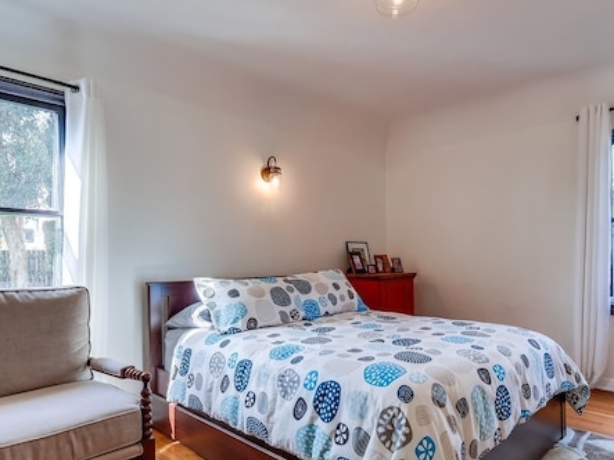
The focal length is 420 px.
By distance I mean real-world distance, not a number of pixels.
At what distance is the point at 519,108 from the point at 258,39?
2.32 meters

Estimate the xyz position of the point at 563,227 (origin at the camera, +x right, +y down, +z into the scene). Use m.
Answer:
(2.16, -0.02, 3.31)

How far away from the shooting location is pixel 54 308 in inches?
87.7

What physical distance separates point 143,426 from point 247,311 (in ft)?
2.86

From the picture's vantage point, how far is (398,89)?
12.3 feet

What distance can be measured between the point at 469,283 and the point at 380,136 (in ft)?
6.19

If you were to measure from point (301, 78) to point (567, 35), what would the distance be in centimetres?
198

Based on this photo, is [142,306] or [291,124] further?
[291,124]

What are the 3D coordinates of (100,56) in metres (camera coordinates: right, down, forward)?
(-1.29, -1.10, 2.90)

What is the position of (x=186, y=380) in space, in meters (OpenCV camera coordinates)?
(-0.67, 0.86, 2.46)

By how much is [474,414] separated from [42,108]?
9.63 feet

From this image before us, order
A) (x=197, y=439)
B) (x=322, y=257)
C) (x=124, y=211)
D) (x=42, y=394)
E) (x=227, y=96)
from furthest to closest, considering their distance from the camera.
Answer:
(x=322, y=257) > (x=227, y=96) > (x=124, y=211) > (x=197, y=439) > (x=42, y=394)

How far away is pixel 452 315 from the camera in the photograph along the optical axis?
4.07 m

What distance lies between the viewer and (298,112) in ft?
12.9

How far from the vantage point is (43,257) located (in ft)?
8.97

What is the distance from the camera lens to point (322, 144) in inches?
163

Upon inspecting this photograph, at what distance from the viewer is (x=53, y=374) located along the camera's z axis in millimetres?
2145

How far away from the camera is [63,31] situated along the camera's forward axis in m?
2.78

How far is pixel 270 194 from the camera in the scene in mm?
3735

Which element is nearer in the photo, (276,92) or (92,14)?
(92,14)

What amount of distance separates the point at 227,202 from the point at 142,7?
4.60ft

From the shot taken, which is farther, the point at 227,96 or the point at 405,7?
the point at 227,96

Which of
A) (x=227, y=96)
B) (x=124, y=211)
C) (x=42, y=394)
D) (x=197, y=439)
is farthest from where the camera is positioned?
(x=227, y=96)
